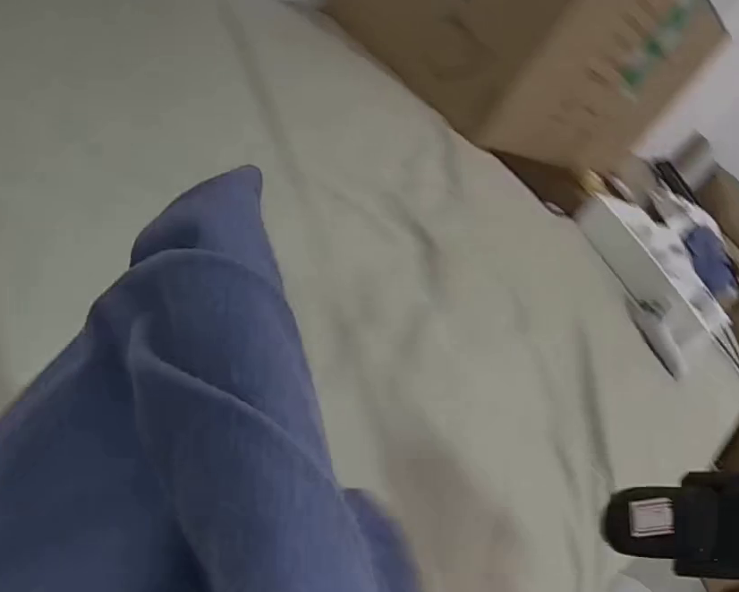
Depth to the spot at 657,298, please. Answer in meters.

Depth: 0.70 meters.

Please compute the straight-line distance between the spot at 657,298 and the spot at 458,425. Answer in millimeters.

Around 505 millimeters, point to point.

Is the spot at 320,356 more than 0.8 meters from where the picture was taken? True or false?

false

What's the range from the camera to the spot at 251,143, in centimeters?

53 centimeters or so.

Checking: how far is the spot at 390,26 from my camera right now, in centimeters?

Looks like 89 centimeters.

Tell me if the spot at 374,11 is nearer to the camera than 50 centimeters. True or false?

false

